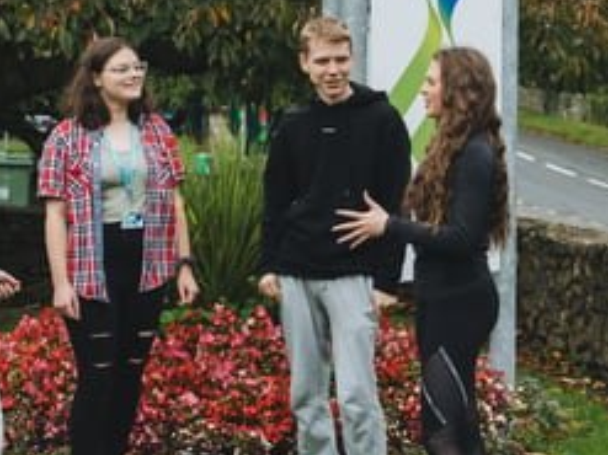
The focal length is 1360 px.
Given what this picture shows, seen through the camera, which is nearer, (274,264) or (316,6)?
(274,264)

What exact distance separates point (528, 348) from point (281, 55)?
2.93 m

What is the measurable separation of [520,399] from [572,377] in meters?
1.62

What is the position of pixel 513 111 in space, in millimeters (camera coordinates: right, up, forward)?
(1104, 617, 7320)

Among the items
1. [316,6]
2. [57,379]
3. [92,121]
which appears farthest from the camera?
[316,6]

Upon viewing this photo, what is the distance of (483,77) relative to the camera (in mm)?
4563

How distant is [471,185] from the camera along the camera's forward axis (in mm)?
4454

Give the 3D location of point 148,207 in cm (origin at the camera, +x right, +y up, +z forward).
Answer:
(-61, 8, 539)

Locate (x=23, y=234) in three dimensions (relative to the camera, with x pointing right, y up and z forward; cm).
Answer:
(-285, -8, 1378)

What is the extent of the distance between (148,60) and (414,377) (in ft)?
18.0

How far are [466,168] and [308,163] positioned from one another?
2.99 feet

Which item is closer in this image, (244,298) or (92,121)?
(92,121)

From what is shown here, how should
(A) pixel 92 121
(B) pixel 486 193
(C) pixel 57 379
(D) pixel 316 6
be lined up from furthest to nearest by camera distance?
1. (D) pixel 316 6
2. (C) pixel 57 379
3. (A) pixel 92 121
4. (B) pixel 486 193

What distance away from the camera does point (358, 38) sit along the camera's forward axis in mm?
6899

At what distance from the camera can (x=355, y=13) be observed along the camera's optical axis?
22.6 ft

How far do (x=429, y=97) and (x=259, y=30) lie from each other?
18.1 feet

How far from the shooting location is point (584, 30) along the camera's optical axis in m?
11.7

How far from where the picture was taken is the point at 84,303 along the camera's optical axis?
527 cm

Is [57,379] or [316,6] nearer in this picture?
[57,379]

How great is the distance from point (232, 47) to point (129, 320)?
16.3 feet

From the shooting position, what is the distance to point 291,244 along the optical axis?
5.26 meters

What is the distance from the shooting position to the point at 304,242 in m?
5.22

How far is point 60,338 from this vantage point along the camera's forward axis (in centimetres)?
706
